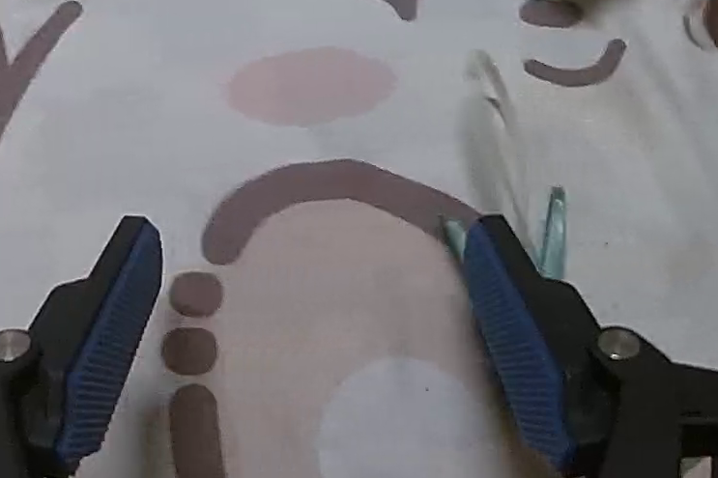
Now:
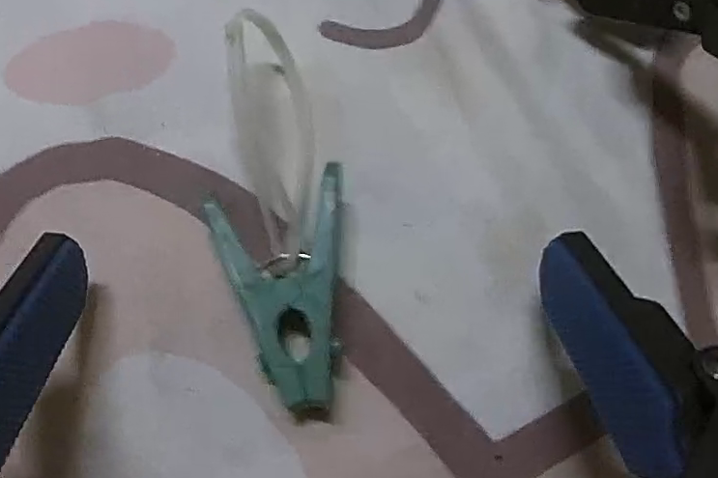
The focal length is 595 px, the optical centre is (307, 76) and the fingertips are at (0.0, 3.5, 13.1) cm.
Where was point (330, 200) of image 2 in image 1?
[559, 221]
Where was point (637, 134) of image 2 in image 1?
out of view
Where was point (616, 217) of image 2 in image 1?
out of view
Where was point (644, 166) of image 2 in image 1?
out of view
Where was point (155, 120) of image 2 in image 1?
[382, 144]
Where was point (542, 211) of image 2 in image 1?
[708, 235]
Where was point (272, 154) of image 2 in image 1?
[496, 180]
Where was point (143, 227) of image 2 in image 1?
[380, 244]
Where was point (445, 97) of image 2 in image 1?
[631, 133]
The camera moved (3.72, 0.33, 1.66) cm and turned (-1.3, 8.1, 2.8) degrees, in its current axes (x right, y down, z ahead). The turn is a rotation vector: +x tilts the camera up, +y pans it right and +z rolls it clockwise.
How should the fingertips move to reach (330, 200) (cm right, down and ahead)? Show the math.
Same point in image 1: (559, 221)
Lens distortion: too large to triangulate
Depth ≈ 13.0 cm
Right of the camera = (x − centre x) × depth ÷ focal length = (330 − 307) × 13.0 ÷ 595 = 0.5 cm
Down from the camera = (y − centre y) × depth ÷ focal length = (200 − 76) × 13.0 ÷ 595 = 2.7 cm
Offset = (right, down, depth) − fingertips = (0.5, 2.7, 13.0) − (0.0, 3.5, 13.1) = (0.5, -0.8, -0.1) cm
Between the fingers? yes
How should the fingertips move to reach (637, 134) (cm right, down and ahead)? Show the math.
Same point in image 1: out of view, so can't triangulate
Depth ≈ 14.6 cm
Right of the camera ≈ 9.1 cm
Down from the camera ≈ 1.6 cm
Offset = (right, down, depth) − fingertips = (9.1, 1.6, 14.6) − (0.0, 3.5, 13.1) = (9.1, -1.9, 1.5) cm
Between the fingers? no
